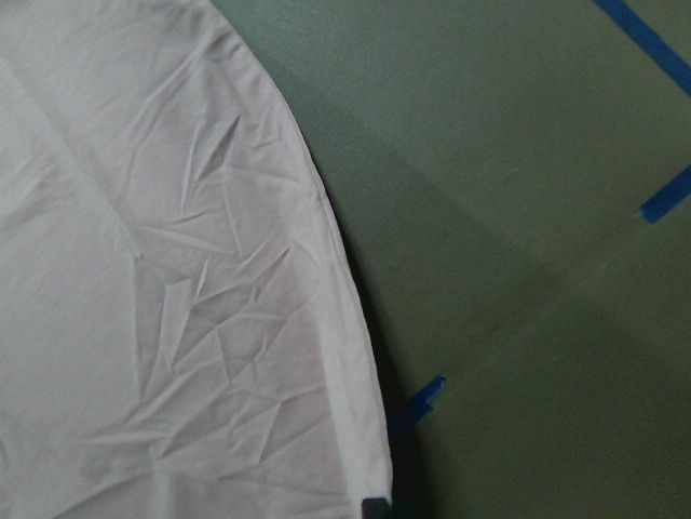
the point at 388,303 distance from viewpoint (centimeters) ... 25
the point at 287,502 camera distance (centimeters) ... 25
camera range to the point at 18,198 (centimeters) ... 28
